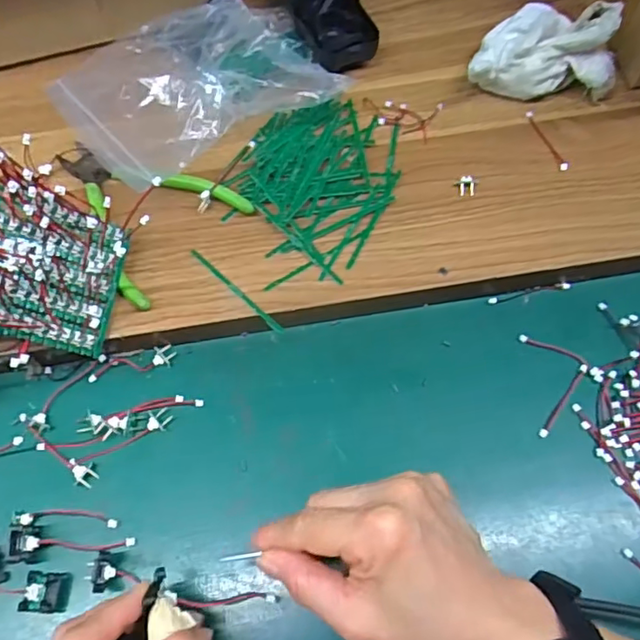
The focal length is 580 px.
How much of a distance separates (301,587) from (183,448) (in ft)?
0.426

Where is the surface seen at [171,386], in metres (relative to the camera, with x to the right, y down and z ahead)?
(-0.097, 0.043, 0.378)

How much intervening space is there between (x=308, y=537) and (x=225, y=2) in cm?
38.8

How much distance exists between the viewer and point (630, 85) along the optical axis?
1.484 feet

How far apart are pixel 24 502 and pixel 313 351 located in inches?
7.86

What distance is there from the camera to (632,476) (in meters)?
0.356

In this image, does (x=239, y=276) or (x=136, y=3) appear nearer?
(x=239, y=276)

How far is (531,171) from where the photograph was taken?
1.380 feet

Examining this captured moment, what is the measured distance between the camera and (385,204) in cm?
40.5

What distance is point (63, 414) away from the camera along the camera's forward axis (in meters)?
0.368

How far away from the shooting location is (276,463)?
35.8 cm

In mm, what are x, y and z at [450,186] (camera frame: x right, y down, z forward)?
(93, -95, 415)

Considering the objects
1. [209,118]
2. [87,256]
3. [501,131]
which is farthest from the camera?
[501,131]

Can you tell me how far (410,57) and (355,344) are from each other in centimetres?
24.8

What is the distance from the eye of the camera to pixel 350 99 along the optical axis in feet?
1.473

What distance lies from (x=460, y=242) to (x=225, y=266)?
0.159 metres

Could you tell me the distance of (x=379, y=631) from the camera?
0.250 m

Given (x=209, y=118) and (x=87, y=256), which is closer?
(x=87, y=256)

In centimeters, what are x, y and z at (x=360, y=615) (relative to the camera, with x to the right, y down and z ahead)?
(1.8, 12.8, 25.3)

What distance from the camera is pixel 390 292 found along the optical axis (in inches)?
14.89

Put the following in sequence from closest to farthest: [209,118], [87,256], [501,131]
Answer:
[87,256] → [209,118] → [501,131]

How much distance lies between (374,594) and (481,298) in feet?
0.734

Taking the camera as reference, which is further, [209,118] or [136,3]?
[136,3]
